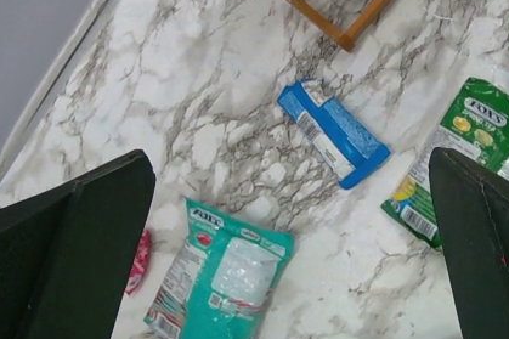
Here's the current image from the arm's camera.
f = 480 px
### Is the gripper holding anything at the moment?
No, its jaws are open and empty

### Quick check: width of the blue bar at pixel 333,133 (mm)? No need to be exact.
53 millimeters

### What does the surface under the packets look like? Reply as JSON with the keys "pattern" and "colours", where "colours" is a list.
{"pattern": "marble-like veining", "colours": ["white", "grey"]}

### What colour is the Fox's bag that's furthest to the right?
Green, with some yellow

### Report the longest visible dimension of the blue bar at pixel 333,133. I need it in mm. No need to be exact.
126 millimeters

